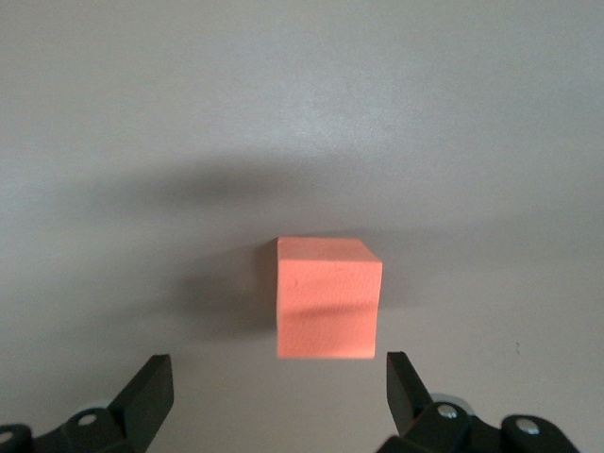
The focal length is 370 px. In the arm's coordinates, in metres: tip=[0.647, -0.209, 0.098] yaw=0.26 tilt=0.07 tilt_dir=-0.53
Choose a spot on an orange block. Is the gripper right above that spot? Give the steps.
Orange block: pixel (328, 297)
Going straight down, the gripper lands at: (280, 316)
Gap right in the image ~ 0.028 m
Gap up in the image ~ 0.010 m
Image right, in the arm's axes = (cos(yaw), sin(yaw)) = (cos(0.26), sin(0.26)) = (0.966, 0.257)
Image up, in the arm's axes = (-sin(yaw), cos(yaw)) = (-0.257, 0.966)
Move = gap right * image right + gap up * image up = 0.028 * (0.966, 0.257) + 0.010 * (-0.257, 0.966) = (0.024, 0.017) m
Goal = tip + move = (0.647, -0.209) + (0.024, 0.017) = (0.671, -0.192) m
Distance to move = sqrt(0.024**2 + 0.017**2) = 0.029 m
Lined up (within 0.02 m)? 0.029 >= 0.02, so no
